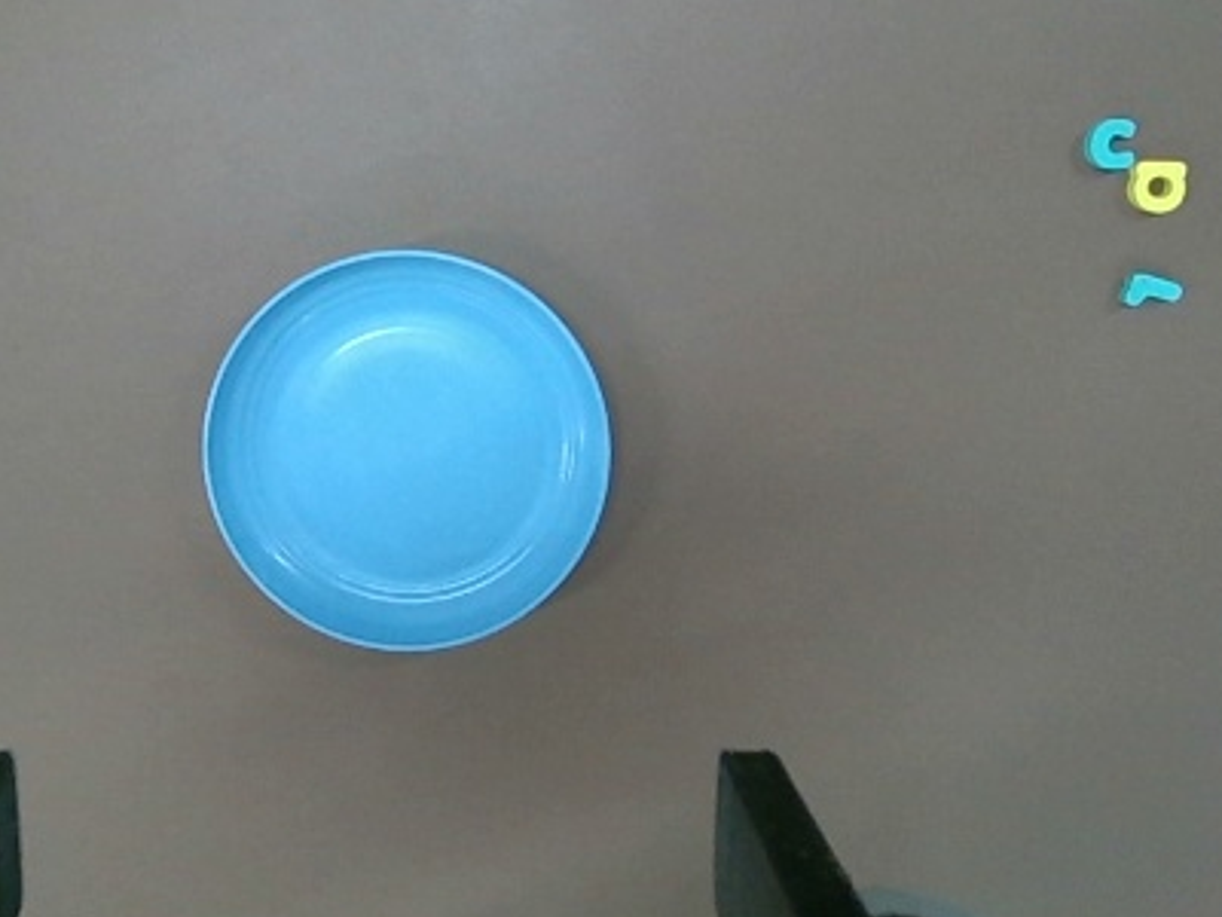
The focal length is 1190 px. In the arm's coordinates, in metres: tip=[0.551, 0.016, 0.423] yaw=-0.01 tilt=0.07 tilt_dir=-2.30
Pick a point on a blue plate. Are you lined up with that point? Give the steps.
Blue plate: at (404, 456)
Going straight down, the gripper lands at: (464, 335)
Offset right in the picture ≈ -0.030 m
Offset up in the picture ≈ -0.060 m
Picture right, in the arm's axes = (cos(yaw), sin(yaw)) = (cos(-0.01), sin(-0.01)) = (1.000, -0.010)
Picture up, in the arm's axes = (-sin(yaw), cos(yaw)) = (0.010, 1.000)
Move = offset right · picture right + offset up · picture up = -0.030 · (1.000, -0.010) + (-0.060) · (0.010, 1.000) = (-0.031, -0.060) m
Target = tip + move = (0.551, 0.016) + (-0.031, -0.060) = (0.520, -0.044) m
Distance to move = √((-0.031)² + (-0.060)²) = 0.068 m
Lined up (within 0.02 m)? 0.068 ≥ 0.02, so no
